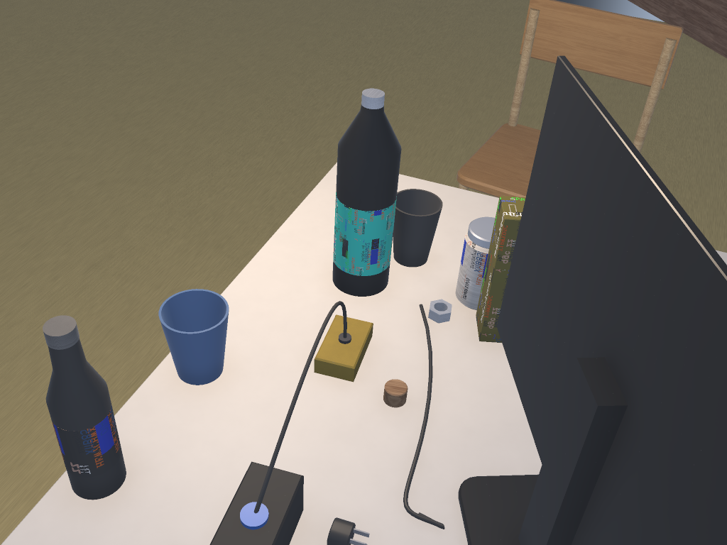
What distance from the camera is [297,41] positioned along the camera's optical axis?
4035 mm

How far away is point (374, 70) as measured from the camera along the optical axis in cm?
377.2

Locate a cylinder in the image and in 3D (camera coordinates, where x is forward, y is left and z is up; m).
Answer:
[395, 393], at (0.933, -0.041, -0.154)

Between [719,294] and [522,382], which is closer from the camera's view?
[719,294]

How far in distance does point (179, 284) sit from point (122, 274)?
19.0 cm

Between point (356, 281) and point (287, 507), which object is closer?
point (287, 507)

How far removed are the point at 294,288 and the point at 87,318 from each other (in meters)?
1.25

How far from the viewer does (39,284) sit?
7.443ft

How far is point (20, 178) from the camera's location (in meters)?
2.75

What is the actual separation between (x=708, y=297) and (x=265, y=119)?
294.1 centimetres

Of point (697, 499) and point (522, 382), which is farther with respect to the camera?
point (522, 382)

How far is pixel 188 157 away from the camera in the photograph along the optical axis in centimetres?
294.7

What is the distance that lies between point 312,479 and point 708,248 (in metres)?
0.53

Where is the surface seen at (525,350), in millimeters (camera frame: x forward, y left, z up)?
(852, -188, -91)

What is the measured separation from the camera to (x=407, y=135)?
3217 mm

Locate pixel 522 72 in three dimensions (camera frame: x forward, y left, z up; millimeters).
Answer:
(2191, -476, 597)

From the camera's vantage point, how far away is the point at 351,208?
102.9 cm

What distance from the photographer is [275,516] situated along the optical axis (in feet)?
2.41

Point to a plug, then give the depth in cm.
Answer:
(344, 533), 76.8 cm
